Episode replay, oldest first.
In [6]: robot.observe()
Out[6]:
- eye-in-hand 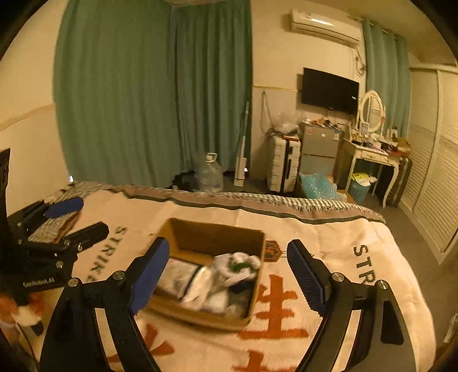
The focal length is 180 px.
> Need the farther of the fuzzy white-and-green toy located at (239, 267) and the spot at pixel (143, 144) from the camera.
spot at pixel (143, 144)
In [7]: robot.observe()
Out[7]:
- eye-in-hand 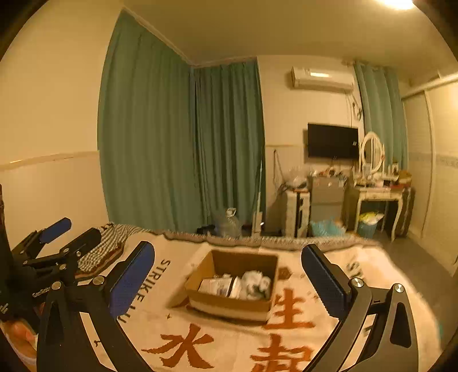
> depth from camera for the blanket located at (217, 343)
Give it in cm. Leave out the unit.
30.8
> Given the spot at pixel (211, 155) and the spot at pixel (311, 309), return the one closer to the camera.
spot at pixel (311, 309)
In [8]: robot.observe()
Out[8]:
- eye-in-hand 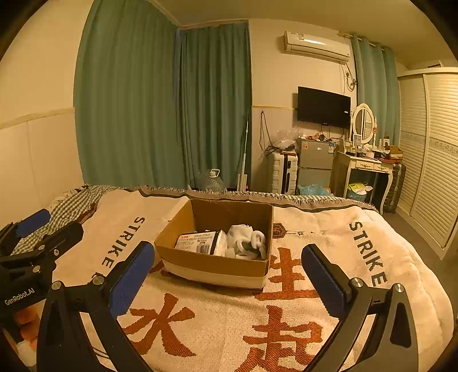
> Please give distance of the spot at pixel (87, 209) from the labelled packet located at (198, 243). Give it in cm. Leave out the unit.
63.8
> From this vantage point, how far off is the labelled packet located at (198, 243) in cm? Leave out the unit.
35.3
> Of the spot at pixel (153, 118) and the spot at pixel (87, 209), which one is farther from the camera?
spot at pixel (153, 118)
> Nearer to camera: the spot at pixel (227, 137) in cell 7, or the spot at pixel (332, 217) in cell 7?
spot at pixel (332, 217) in cell 7
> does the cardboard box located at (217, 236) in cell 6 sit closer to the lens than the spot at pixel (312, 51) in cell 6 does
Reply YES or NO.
YES.
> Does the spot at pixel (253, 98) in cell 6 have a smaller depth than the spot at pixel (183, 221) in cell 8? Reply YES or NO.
NO.
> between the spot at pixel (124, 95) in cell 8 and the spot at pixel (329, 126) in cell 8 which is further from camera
spot at pixel (329, 126) in cell 8
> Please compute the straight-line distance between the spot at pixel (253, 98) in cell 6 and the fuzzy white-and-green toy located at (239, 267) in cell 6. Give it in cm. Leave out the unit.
195.5
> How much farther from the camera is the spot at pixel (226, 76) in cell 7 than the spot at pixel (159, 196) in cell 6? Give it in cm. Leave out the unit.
151.2
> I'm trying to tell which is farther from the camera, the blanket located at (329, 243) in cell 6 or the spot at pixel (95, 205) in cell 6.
spot at pixel (95, 205) in cell 6
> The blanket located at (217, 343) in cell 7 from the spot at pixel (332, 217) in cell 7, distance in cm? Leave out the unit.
188.0
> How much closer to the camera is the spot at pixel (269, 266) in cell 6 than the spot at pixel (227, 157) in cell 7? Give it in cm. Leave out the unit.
196.0
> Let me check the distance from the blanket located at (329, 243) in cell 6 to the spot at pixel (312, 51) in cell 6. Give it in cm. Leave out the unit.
207.9
